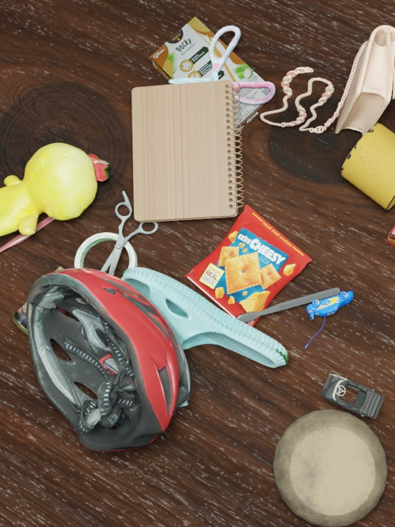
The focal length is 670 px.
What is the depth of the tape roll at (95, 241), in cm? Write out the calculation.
Endpoints: (74, 256), (137, 255)
Real size ~ 9.7 cm
Size in pixels = sqrt((137 - 74)**2 + (256 - 255)**2) = 63 px
Depth = focal length * real size / size in pixels = 670 * 9.7 / 63 = 103.2 cm
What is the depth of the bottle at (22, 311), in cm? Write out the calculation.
Endpoints: (60, 266), (22, 332)
Real size ~ 11.4 cm
Size in pixels = sqrt((60 - 22)**2 + (332 - 266)**2) = 76 px
Depth = focal length * real size / size in pixels = 670 * 11.4 / 76 = 100.5 cm
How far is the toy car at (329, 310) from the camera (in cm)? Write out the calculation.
Endpoints: (353, 294), (304, 346)
Real size ~ 10.6 cm
Size in pixels = sqrt((353 - 304)**2 + (346 - 294)**2) = 71 px
Depth = focal length * real size / size in pixels = 670 * 10.6 / 71 = 100.0 cm
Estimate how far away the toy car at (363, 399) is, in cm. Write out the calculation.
Endpoints: (323, 384), (380, 409)
Real size ~ 8.8 cm
Size in pixels = sqrt((380 - 323)**2 + (409 - 384)**2) = 62 px
Depth = focal length * real size / size in pixels = 670 * 8.8 / 62 = 95.1 cm
